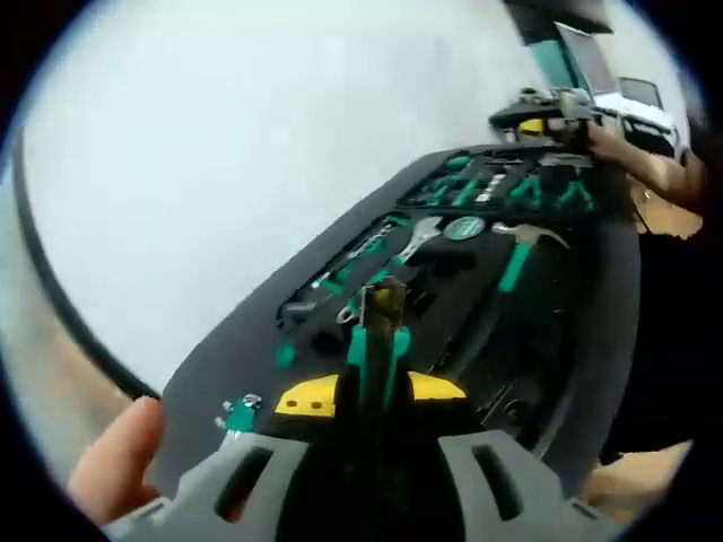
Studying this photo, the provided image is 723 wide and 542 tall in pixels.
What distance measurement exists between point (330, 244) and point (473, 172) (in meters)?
0.350

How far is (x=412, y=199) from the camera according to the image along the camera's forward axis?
1.471ft

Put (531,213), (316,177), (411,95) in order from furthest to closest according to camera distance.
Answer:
(411,95) → (316,177) → (531,213)

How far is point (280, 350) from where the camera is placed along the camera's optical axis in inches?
13.17

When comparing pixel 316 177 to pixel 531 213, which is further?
pixel 316 177

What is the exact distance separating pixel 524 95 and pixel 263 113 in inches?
66.85

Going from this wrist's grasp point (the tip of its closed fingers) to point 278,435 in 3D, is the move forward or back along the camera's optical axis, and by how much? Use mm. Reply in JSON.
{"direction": "back", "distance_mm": 63}

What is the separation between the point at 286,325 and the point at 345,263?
0.132 m

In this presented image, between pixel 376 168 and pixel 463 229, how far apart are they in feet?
1.768

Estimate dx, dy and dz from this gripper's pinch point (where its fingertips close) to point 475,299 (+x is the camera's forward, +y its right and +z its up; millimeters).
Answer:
(75, 101, 25)

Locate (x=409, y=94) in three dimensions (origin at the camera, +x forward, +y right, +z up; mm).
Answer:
(729, 169, 684)

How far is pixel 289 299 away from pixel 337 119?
56.1cm

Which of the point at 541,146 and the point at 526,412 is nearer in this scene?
the point at 526,412

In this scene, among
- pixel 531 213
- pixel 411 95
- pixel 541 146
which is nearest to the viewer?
pixel 531 213

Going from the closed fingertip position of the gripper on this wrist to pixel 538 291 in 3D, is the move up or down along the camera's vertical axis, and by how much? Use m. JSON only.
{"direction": "up", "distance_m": 0.033}

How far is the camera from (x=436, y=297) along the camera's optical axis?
0.744ft

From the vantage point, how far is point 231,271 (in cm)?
54.9

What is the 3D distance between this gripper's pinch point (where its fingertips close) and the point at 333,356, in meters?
0.114

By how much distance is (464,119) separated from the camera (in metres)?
0.934

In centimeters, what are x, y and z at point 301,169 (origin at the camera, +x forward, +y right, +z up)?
(59.8, -17.8, 27.8)

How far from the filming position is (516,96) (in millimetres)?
1154

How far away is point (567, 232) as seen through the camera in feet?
0.623

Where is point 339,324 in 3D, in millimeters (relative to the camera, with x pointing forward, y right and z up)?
(263, -30, -60)

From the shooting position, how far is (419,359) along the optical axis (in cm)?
18.2

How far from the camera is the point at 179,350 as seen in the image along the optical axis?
0.480 meters

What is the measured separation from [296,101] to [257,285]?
530 millimetres

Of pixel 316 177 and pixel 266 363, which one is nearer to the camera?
pixel 266 363
